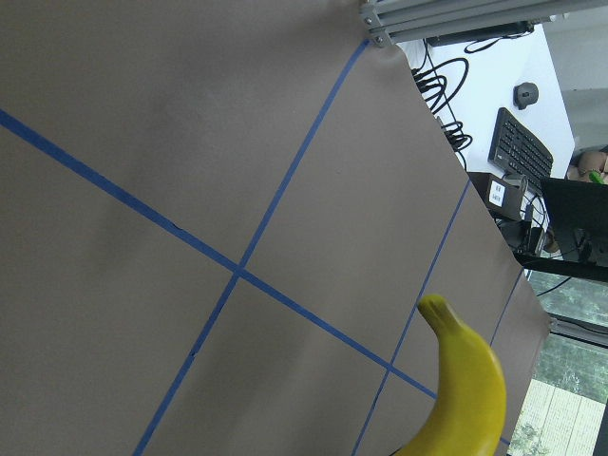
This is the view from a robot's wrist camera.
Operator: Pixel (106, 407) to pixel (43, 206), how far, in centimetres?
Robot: about 20.1 cm
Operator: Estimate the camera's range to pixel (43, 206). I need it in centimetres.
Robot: about 36.0 cm
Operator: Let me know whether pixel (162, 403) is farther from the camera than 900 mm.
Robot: no
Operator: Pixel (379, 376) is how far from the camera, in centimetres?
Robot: about 74.6 cm
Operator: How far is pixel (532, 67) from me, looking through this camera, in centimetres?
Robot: about 125.9 cm
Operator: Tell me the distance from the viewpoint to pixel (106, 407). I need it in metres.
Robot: about 0.422 m
